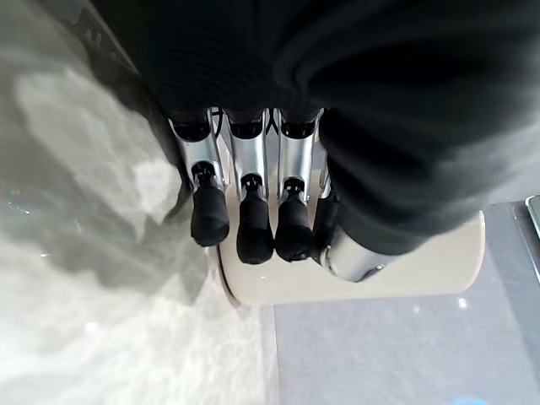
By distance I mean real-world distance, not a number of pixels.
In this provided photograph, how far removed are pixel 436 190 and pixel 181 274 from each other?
0.10m

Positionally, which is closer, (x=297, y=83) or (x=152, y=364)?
(x=297, y=83)

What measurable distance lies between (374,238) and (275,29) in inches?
2.34

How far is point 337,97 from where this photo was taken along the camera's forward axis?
59mm

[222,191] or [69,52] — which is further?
[222,191]

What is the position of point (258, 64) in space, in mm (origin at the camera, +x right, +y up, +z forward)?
(-4, 38, 64)

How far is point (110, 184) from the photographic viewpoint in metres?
0.08

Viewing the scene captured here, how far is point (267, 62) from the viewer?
0.207ft

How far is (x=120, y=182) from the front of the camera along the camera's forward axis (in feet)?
0.27

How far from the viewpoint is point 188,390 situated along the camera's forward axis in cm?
11.0

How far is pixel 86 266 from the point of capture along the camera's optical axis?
0.07 meters

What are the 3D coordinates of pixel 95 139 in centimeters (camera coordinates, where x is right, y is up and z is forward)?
(-5.0, 2.2, 7.3)

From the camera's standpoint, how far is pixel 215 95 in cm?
7.8

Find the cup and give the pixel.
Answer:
[404, 269]

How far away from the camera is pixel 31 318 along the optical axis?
0.171 feet

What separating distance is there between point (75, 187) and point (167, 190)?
0.04 metres

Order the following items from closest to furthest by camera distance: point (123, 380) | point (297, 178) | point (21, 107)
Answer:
point (21, 107) < point (123, 380) < point (297, 178)

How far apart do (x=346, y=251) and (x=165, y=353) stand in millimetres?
76
